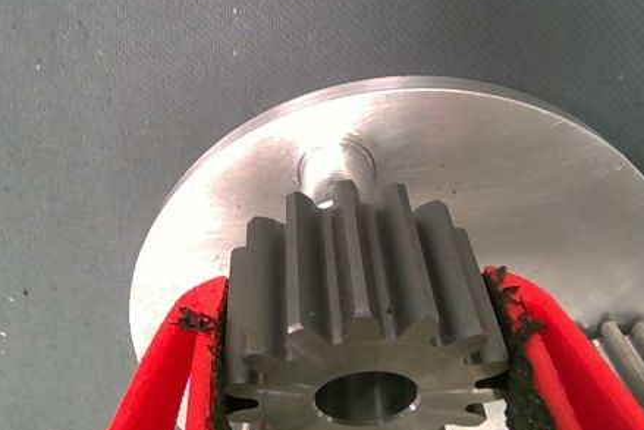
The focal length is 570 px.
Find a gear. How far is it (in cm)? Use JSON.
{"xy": [364, 341], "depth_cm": 7.6}
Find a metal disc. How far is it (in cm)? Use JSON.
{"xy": [553, 206], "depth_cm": 12.5}
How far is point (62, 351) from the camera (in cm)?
15.7
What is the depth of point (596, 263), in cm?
13.3
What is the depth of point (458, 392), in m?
0.08
